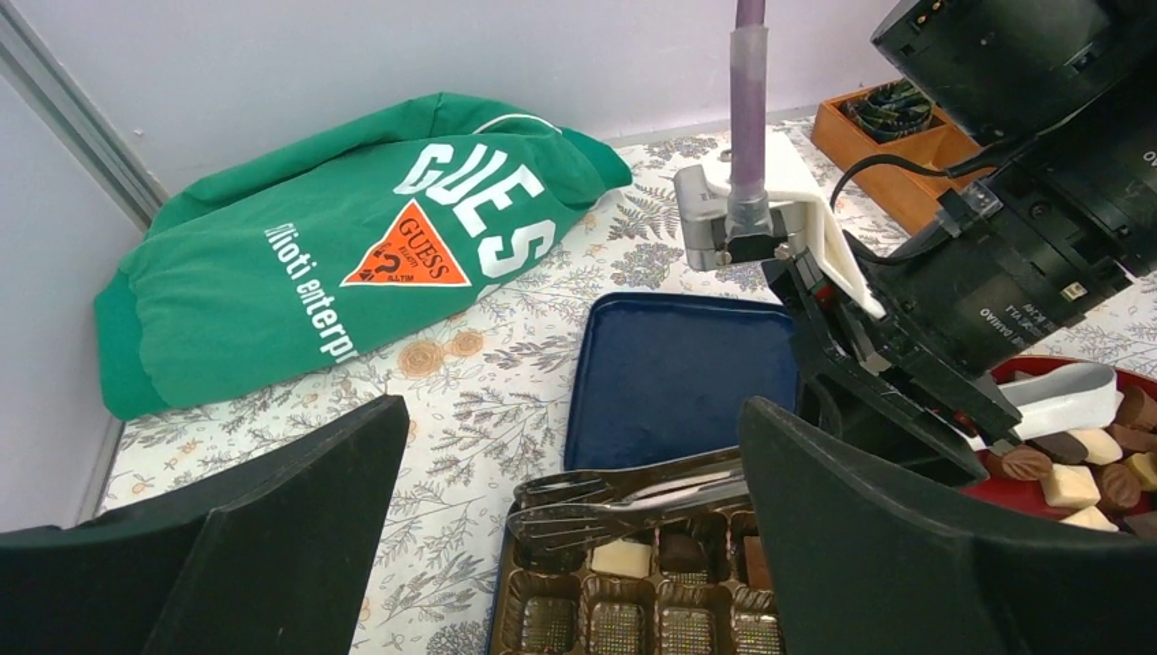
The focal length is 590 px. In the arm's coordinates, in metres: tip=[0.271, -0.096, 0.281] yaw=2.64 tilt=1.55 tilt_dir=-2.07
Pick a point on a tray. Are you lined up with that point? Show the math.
Tray: at (685, 354)
Spot straight below the gripper: (604, 637)
Offset right in the picture ≈ 0.071 m
Offset up in the picture ≈ 0.212 m
Picture right, in the arm's axes = (cos(yaw), sin(yaw)) = (cos(2.64), sin(2.64)) = (-0.877, 0.481)
Picture up, in the arm's axes = (-sin(yaw), cos(yaw)) = (-0.481, -0.877)
Move = offset right × picture right + offset up × picture up = 0.071 × (-0.877, 0.481) + 0.212 × (-0.481, -0.877) = (-0.164, -0.152) m
Goal = tip + move = (0.271, -0.096) + (-0.164, -0.152) = (0.107, -0.248) m
Distance to move = √((-0.164)² + (-0.152)²) = 0.224 m
Lined up (within 0.02 m)? 0.224 ≥ 0.02, so no
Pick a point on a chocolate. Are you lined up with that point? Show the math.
Chocolate: at (1026, 464)
Spot straight below the gripper: (604, 637)
Offset right in the picture ≈ 0.286 m
Offset up in the picture ≈ 0.098 m
Picture right, in the arm's axes = (cos(yaw), sin(yaw)) = (cos(2.64), sin(2.64)) = (-0.877, 0.481)
Picture up, in the arm's axes = (-sin(yaw), cos(yaw)) = (-0.481, -0.877)
Move = offset right × picture right + offset up × picture up = 0.286 × (-0.877, 0.481) + 0.098 × (-0.481, -0.877) = (-0.298, 0.052) m
Goal = tip + move = (0.271, -0.096) + (-0.298, 0.052) = (-0.027, -0.044) m
Distance to move = √((-0.298)² + 0.052²) = 0.303 m
Lined up (within 0.02 m)? 0.303 ≥ 0.02, so no
